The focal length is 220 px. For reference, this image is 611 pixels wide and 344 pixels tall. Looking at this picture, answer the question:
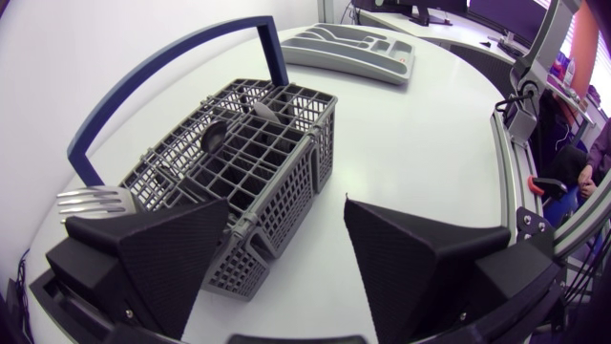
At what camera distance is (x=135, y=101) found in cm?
51.7

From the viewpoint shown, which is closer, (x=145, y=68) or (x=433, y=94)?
(x=145, y=68)

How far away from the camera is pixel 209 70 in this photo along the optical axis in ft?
2.028

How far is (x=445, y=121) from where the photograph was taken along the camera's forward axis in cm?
35.3

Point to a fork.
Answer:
[91,200]

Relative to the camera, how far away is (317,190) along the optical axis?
269 mm

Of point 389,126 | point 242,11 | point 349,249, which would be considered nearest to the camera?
point 349,249

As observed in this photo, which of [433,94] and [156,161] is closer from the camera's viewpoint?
[156,161]

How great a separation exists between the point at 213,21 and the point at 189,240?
2.711 feet

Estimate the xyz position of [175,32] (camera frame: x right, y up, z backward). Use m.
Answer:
(-0.395, 0.403, -0.539)

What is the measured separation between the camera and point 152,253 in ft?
0.153

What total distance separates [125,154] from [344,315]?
52.3 centimetres

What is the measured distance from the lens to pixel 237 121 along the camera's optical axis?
20.7cm

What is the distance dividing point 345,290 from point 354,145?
0.707 feet

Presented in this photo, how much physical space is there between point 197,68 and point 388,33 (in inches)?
29.94

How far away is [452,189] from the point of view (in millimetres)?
256

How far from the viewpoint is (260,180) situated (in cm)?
15.8

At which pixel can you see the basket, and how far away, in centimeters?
[258, 163], 16.9 centimeters

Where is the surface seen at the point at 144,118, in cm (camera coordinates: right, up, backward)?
(-41.1, 10.0, -47.7)
